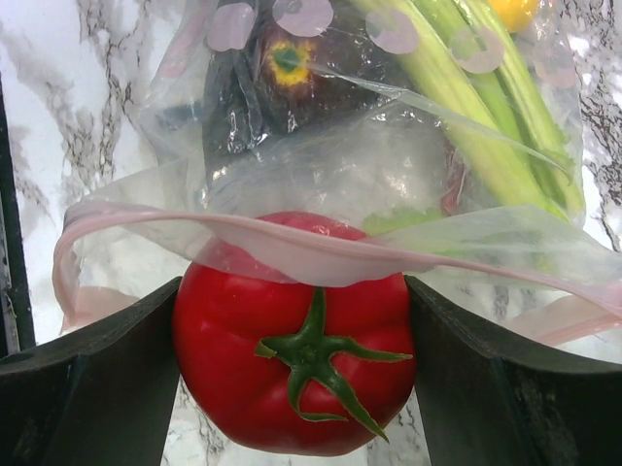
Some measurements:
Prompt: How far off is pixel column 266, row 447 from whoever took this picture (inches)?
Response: That's 4.3 in.

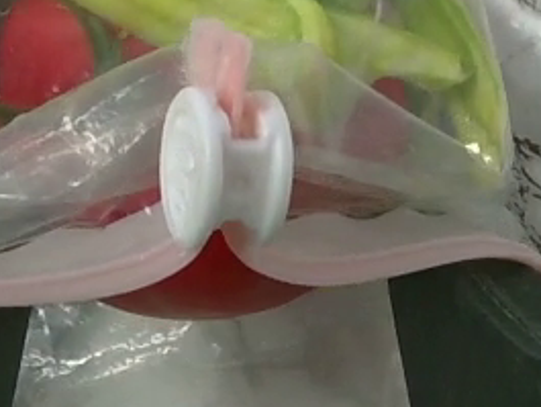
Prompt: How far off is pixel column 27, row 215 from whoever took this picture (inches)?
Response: That's 4.3 in.

